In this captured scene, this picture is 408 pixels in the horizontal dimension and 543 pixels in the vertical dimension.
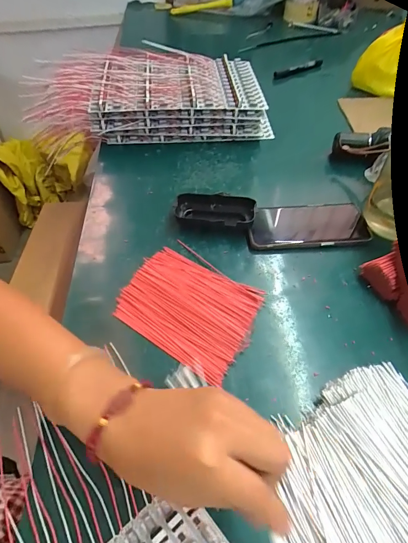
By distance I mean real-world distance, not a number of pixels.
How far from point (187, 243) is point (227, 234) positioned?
5.4cm

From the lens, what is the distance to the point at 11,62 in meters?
0.992

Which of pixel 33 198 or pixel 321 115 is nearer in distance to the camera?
pixel 321 115

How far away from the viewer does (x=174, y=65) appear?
23.57 inches

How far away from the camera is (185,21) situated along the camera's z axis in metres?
0.848

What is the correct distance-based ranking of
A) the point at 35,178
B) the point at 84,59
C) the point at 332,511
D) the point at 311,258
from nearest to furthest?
the point at 332,511 → the point at 311,258 → the point at 84,59 → the point at 35,178

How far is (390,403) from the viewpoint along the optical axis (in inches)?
12.40

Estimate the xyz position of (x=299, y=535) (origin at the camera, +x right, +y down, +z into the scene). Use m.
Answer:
(0.073, 0.202, 0.261)

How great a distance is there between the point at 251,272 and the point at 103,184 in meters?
0.286

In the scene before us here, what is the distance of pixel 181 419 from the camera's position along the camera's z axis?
202mm

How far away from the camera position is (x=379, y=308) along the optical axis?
1.301 ft

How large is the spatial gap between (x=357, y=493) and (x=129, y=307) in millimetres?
269

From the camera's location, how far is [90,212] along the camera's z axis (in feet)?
1.586

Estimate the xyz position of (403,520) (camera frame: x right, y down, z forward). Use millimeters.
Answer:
(148, 185, 253)

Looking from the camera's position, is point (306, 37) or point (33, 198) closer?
point (306, 37)

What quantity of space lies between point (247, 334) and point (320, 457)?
127 mm

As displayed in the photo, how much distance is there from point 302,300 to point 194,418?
239mm

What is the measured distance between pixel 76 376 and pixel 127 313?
0.140 metres

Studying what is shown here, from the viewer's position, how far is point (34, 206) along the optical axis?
1311mm

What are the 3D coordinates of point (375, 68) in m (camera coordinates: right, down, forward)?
(0.325, -0.387, 0.649)

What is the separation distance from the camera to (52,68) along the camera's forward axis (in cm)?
61.4

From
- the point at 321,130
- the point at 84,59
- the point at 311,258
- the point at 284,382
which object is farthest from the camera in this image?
the point at 321,130

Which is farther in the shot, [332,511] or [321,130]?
[321,130]
